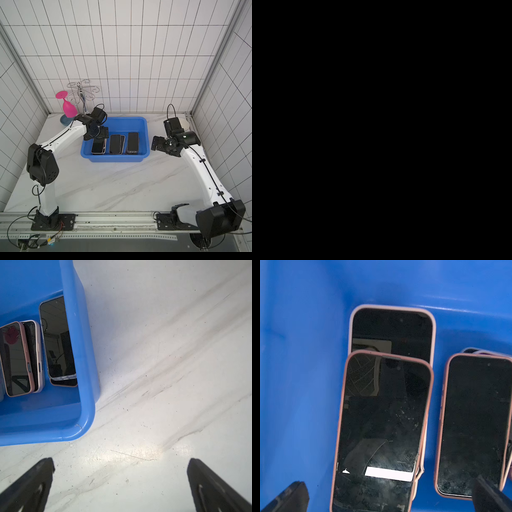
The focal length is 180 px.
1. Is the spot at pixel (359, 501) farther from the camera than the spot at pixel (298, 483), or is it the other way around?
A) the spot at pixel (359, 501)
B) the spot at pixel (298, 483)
A
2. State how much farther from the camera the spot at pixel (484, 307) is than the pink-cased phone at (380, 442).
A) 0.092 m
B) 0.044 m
B
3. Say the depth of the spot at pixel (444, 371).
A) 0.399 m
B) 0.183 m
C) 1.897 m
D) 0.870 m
B
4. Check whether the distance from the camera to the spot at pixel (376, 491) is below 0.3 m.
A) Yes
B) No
A
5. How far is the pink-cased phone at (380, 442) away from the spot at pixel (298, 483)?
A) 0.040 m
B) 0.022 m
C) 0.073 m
C
